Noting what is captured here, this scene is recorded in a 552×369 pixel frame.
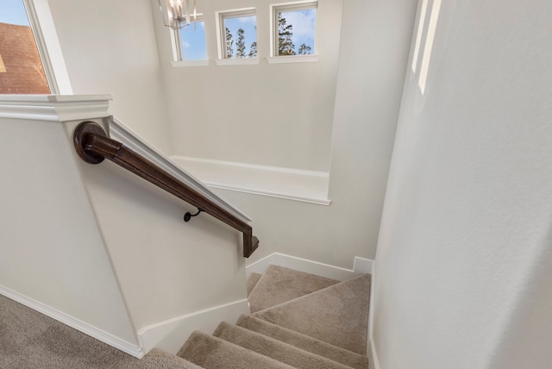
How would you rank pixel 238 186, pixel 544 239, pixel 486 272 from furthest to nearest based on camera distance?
pixel 238 186, pixel 486 272, pixel 544 239

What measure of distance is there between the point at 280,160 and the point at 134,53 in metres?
2.37

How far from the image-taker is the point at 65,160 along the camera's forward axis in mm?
718

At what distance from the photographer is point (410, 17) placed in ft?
5.67

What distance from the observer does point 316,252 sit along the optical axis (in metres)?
2.69

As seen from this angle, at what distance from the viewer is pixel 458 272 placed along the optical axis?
0.53 meters

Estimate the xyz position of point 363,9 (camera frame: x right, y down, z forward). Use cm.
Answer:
(65, -129, 183)

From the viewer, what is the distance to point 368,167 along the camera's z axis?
2.19 m

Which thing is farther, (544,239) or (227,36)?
(227,36)

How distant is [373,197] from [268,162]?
1628 mm

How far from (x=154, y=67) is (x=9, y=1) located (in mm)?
1499

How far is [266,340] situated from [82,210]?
133cm

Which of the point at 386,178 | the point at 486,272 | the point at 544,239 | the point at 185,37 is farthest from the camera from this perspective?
the point at 185,37

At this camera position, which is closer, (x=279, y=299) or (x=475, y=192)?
(x=475, y=192)

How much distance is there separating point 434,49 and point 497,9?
589 mm

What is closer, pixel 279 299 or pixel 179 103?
pixel 279 299

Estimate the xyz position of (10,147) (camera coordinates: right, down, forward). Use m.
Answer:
(-0.85, -0.12, 0.79)

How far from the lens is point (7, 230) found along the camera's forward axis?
1038mm

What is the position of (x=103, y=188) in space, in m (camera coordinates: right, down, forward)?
(-0.55, 0.01, 0.79)

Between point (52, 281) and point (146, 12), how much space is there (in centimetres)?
358

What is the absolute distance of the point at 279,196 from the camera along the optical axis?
2.64 meters

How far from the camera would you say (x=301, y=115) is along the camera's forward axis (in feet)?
10.2

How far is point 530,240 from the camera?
33 centimetres
